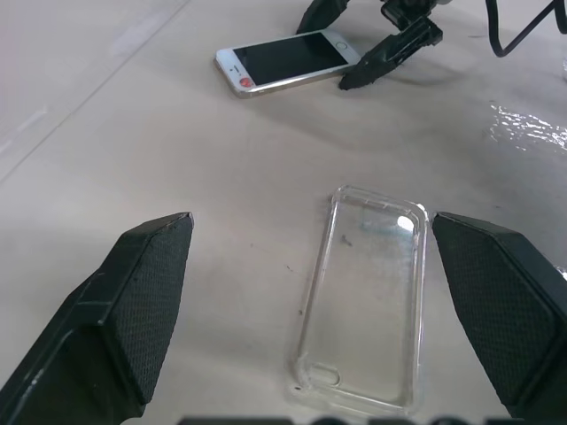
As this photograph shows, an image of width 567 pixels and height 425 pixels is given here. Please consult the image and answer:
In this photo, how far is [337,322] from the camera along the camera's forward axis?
179mm

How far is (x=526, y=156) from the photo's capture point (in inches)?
10.16

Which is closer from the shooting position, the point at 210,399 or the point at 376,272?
the point at 210,399

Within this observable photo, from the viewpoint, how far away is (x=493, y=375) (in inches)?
2.83

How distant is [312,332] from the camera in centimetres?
17.4

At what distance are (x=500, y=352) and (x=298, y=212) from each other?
0.494ft

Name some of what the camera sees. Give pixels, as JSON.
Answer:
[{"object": "clear plastic phone case", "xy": [365, 297]}]

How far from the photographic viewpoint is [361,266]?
0.198 m

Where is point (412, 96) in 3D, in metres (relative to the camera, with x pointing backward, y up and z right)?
(-0.285, 0.096, 0.106)

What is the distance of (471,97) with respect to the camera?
0.954ft

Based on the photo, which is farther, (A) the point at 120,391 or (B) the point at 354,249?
(B) the point at 354,249

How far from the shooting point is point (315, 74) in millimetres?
282

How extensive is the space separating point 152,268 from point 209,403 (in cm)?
10.5

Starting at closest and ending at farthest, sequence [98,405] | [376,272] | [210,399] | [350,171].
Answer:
[98,405]
[210,399]
[376,272]
[350,171]

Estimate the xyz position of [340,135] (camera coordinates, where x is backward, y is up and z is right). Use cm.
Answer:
(-25.3, 5.7, 4.1)

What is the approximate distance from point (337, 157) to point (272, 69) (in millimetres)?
98

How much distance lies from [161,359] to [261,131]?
0.632 feet

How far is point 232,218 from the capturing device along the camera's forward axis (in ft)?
0.676
